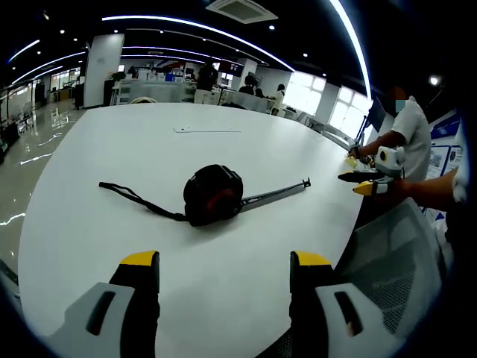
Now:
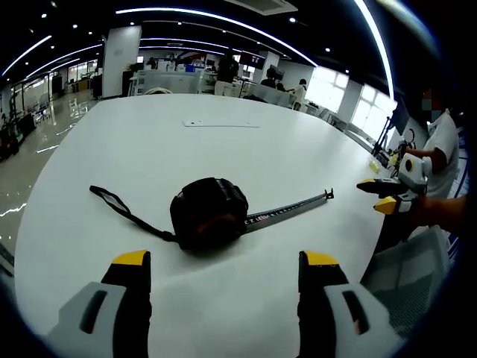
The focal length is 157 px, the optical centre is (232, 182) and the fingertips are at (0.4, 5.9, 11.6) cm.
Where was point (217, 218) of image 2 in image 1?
[223, 193]
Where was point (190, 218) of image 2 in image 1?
[202, 196]
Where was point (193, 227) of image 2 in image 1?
[204, 203]
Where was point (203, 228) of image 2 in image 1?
[211, 204]
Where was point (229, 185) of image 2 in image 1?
[229, 170]
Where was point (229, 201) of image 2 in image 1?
[231, 180]
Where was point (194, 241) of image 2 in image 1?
[203, 217]
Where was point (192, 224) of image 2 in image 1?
[203, 201]
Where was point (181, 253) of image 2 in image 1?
[191, 229]
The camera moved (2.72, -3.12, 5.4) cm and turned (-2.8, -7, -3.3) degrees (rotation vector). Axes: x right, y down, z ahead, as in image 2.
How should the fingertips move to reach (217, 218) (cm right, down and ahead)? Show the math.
Same point in image 1: (223, 193)
Lens distortion: small
Without the rotation = (223, 193) rotated by (2.8, 7, 3.3) degrees = (242, 185)
Disparity in y = 185 − 218 = -33 px
Pixels from centre = 185 − 182 = 3 px
Depth = (focal length × move down − pixels from centre × move ahead) / disparity = (157 × (-3.12) − 3 × 5.4) / (-33) = (-489.84 − 16.2) / (-33) = -506.04 / (-33) = 15.3 cm
Right of the camera = (x − centre x) × depth / focal length = (217 − 232) × 15.3 / 157 = -1.5 cm
Down from the camera = (y − centre y) × depth / focal length = (218 − 182) × 15.3 / 157 = 3.5 cm
From the fingertips = (right, down, depth) − fingertips = (-1.5, 3.5, 15.3) − (0.4, 5.9, 11.6) = (-1.9, -2.4, 3.7) cm
Would closing now pinch that exact spot? no
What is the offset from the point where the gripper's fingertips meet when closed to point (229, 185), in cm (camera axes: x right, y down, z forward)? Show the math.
Same point in image 1: (229, 170)
Lens distortion: small
Without the rotation = (229, 170) rotated by (2.8, 7, 3.3) degrees = (249, 163)
Disparity in y = 163 − 185 = -22 px
Pixels from centre = 163 − 182 = -19 px
Depth = (focal length × move down − pixels from centre × move ahead) / disparity = (157 × (-3.12) − (-19) × 5.4) / (-22) = (-489.84 − (-102.6)) / (-22) = -387.24 / (-22) = 17.6 cm
Right of the camera = (x − centre x) × depth / focal length = (229 − 232) × 17.6 / 157 = -0.3 cm
Down from the camera = (y − centre y) × depth / focal length = (185 − 182) × 17.6 / 157 = 0.3 cm
From the fingertips = (right, down, depth) − fingertips = (-0.3, 0.3, 17.6) − (0.4, 5.9, 11.6) = (-0.7, -5.6, 6.0) cm
Would closing now pinch that exact spot? no
